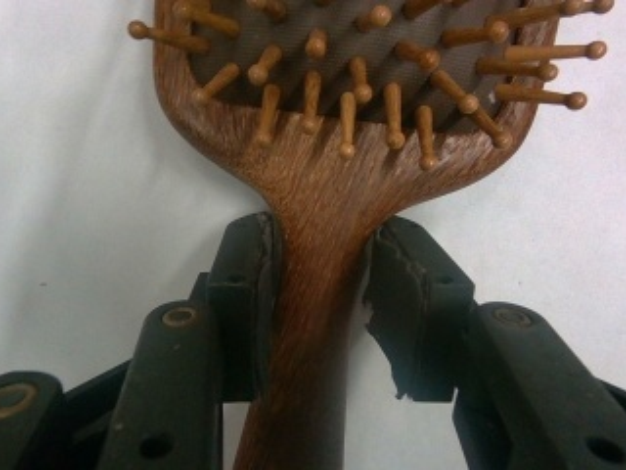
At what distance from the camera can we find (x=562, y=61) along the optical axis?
107 mm

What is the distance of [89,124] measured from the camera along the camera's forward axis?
100mm

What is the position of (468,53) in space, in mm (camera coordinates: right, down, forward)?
(27, -31, 75)

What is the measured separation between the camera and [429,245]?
0.08 meters

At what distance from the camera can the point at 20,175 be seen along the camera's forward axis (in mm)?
101

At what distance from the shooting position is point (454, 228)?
0.11 metres

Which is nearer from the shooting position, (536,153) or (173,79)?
(173,79)

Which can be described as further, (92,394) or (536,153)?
(536,153)

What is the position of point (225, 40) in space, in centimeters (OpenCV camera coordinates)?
(-1.6, -3.5, 7.6)

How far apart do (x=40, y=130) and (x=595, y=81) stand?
0.449 feet

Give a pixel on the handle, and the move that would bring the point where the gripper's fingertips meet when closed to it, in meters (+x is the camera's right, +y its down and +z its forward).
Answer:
(312, 324), offset (-0.001, 0.011, -0.026)

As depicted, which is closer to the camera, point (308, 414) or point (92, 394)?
point (92, 394)

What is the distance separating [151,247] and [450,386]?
75mm

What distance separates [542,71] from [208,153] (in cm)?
6.2

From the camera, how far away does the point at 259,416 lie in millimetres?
88

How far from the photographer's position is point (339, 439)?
92mm

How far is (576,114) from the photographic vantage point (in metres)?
0.11

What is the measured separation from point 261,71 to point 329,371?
60 millimetres
